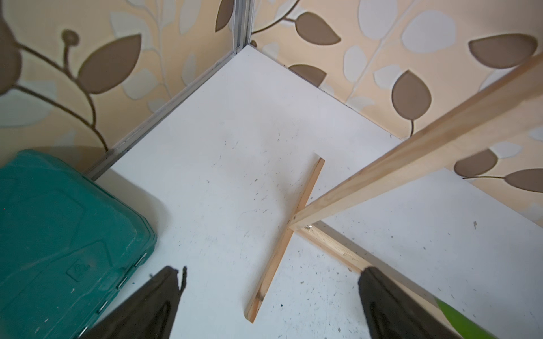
range to the point at <353, 304> (cm): 29.4
the point at <73, 253> z-depth (cm): 20.3
which nearer the point at <120, 61> vs the point at <263, 15>: point at <120, 61>
which farther the point at <475, 199> vs the point at <187, 298>: point at <475, 199>
the point at <187, 298> ↔ the point at <404, 215> distance (cm): 41.3
